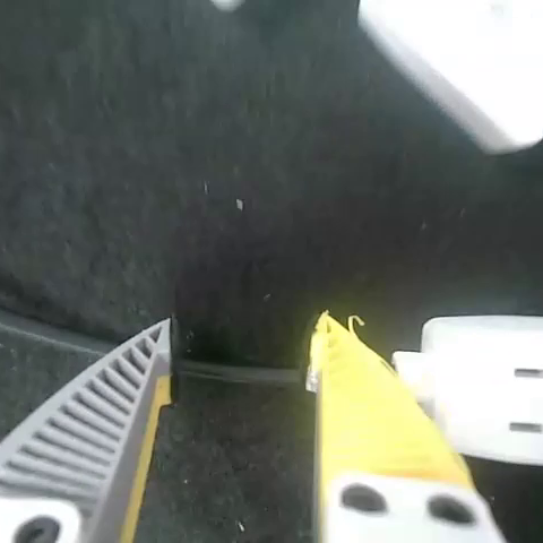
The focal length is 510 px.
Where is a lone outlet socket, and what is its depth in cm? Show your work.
Pixel: (513, 390)
Edges: (497, 316), (497, 459)
Size in pixels = 459 − 316 = 143 px
Physical size ≈ 3.2 cm
Distance from the camera = focal length × physical size / size in pixels = 510 × 3.2 / 143 = 11.4 cm
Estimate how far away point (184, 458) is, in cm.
12.8
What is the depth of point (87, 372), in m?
0.10
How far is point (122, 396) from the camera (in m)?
0.10
